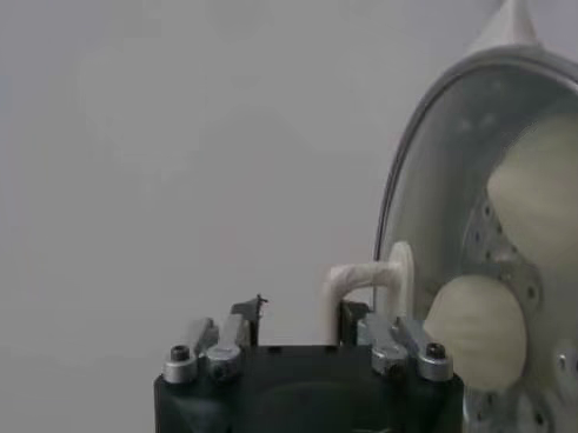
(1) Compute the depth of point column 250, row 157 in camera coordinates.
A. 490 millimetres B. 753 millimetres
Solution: A. 490 millimetres
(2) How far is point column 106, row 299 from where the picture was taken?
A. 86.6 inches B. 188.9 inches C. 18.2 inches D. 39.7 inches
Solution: C. 18.2 inches
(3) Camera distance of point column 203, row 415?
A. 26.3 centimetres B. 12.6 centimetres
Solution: B. 12.6 centimetres
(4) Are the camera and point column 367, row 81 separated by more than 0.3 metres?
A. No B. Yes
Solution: B. Yes
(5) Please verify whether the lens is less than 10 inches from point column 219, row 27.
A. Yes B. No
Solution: B. No
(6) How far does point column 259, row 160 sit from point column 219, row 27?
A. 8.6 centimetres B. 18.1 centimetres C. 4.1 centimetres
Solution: B. 18.1 centimetres
